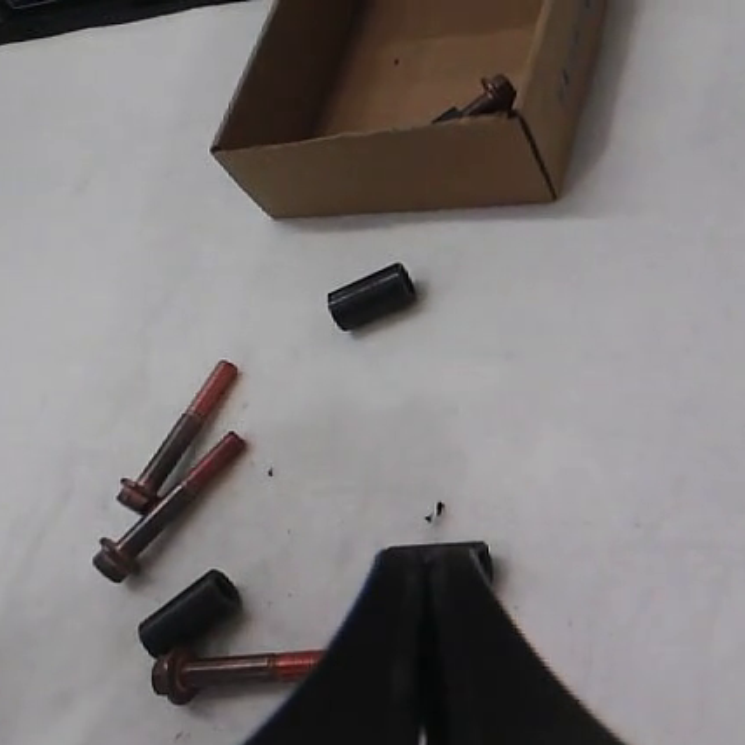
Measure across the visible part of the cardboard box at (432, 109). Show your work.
True span ≈ 15.2 cm
Edge pixels: (227, 109), (583, 109)
Span in pixels = 583 - 227 = 356 px
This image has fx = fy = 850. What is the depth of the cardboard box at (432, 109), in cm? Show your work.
Distance = focal length · true span / span in pixels = 850 · 15.2 / 356 = 36.3 cm
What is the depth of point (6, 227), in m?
0.491
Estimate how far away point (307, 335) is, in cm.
35.9
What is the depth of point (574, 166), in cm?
34.7
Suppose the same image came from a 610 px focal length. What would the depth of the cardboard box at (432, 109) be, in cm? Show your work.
Distance = focal length · true span / span in pixels = 610 · 15.2 / 356 = 26.0 cm
